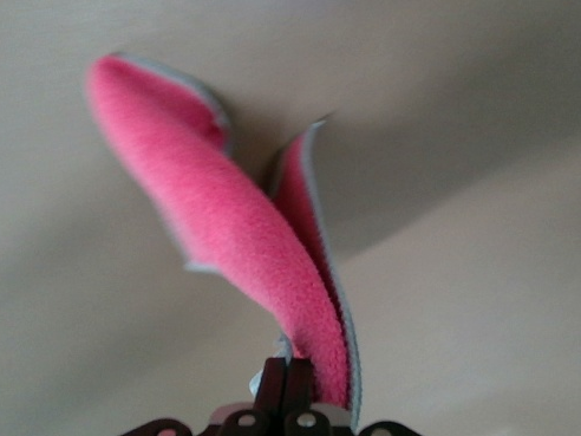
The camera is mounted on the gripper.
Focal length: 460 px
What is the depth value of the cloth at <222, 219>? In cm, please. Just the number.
19.7
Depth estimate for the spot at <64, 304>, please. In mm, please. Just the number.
347
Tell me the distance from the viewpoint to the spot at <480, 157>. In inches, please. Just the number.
10.8
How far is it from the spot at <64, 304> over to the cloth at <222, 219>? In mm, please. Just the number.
214
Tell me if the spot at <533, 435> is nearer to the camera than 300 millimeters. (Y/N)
N
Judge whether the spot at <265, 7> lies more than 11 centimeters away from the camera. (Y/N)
Y
